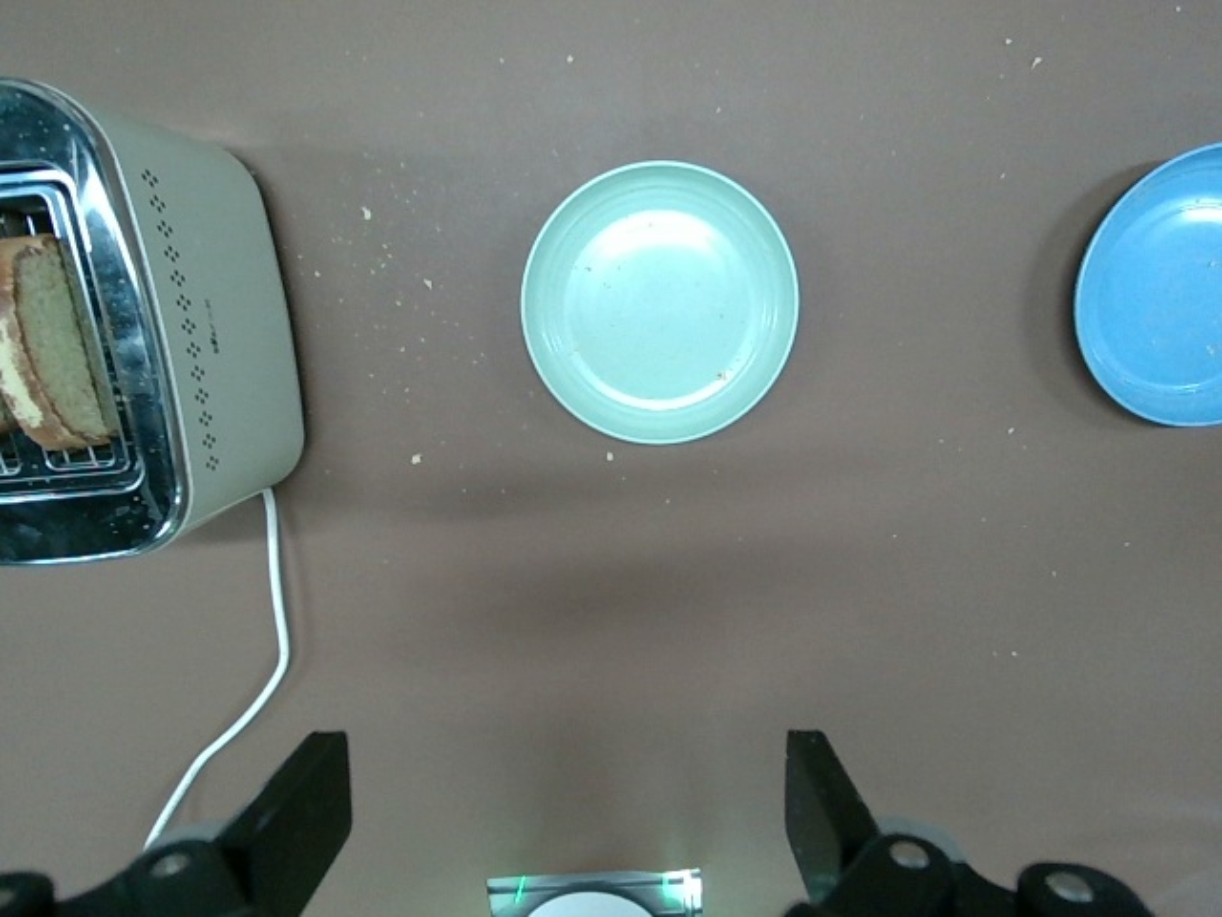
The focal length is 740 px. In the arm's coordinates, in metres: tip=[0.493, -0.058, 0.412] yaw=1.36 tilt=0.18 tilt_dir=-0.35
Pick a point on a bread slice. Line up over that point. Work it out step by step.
Bread slice: at (48, 390)
Spot straight below the gripper: (615, 407)
Offset right in the image ≈ -0.267 m
Offset up in the image ≈ 0.051 m
Image right, in the arm's axes = (cos(yaw), sin(yaw)) = (cos(1.36), sin(1.36)) = (0.209, 0.978)
Image up, in the arm's axes = (-sin(yaw), cos(yaw)) = (-0.978, 0.209)
Move = offset right × image right + offset up × image up = -0.267 × (0.209, 0.978) + 0.051 × (-0.978, 0.209) = (-0.106, -0.250) m
Goal = tip + move = (0.493, -0.058) + (-0.106, -0.250) = (0.387, -0.308) m
Length of the move = √((-0.106)² + (-0.250)²) = 0.272 m
Lined up before the move (within 0.02 m)? 0.272 ≥ 0.02, so no
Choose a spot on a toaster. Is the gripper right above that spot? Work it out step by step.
Toaster: at (155, 214)
Spot straight below the gripper: (615, 407)
Offset right in the image ≈ -0.243 m
Offset up in the image ≈ 0.135 m
Image right, in the arm's axes = (cos(yaw), sin(yaw)) = (cos(1.36), sin(1.36)) = (0.209, 0.978)
Image up, in the arm's axes = (-sin(yaw), cos(yaw)) = (-0.978, 0.209)
Move = offset right × image right + offset up × image up = -0.243 × (0.209, 0.978) + 0.135 × (-0.978, 0.209) = (-0.183, -0.209) m
Goal = tip + move = (0.493, -0.058) + (-0.183, -0.209) = (0.310, -0.267) m
Length of the move = √((-0.183)² + (-0.209)²) = 0.278 m
Lined up (within 0.02 m)? 0.278 ≥ 0.02, so no
